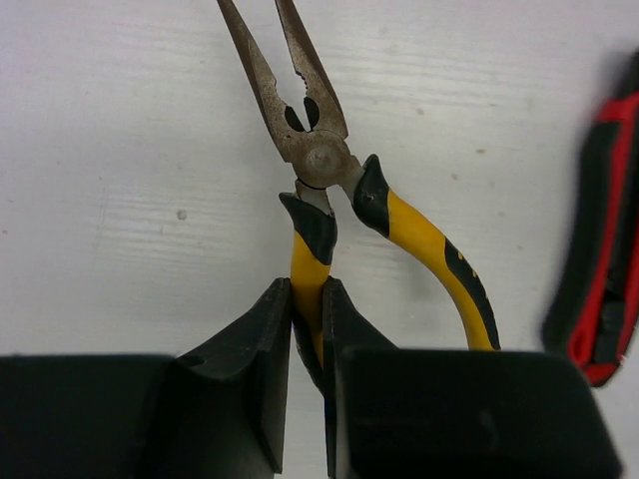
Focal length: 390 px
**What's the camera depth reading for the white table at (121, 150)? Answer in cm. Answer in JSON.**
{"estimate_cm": 15.8}

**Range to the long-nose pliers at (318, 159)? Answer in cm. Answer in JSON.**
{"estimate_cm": 12.3}

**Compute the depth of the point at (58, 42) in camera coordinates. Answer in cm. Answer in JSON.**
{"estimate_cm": 14.7}

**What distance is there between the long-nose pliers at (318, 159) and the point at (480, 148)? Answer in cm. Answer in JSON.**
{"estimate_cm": 9.1}

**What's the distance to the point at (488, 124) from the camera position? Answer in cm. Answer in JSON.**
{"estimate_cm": 17.2}

